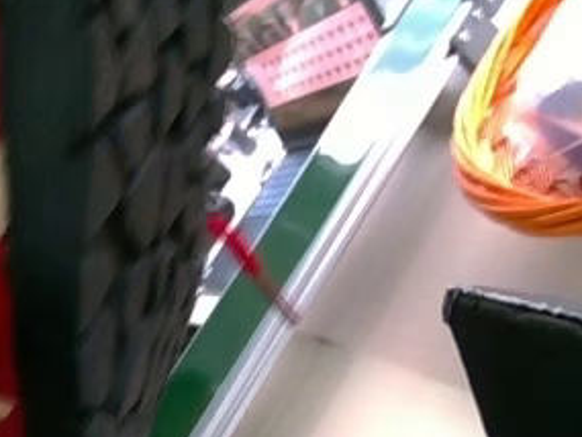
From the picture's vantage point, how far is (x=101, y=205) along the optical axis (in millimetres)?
98

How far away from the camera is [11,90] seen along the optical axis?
0.290ft

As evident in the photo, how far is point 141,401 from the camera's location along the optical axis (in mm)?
128

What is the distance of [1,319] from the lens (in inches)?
3.92

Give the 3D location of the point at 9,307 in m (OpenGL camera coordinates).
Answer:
(-0.036, -0.011, -0.099)

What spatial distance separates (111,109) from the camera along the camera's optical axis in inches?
3.76

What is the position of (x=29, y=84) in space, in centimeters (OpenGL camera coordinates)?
(-2.9, 1.5, -8.8)

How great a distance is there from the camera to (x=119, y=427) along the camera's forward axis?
0.120 m

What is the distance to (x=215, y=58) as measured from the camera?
0.137 m

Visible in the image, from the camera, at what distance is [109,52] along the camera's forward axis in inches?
3.62

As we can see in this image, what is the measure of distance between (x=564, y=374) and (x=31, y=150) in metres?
0.063

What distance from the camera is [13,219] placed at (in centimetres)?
9.4

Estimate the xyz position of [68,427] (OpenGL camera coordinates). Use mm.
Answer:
(-31, -29, -107)
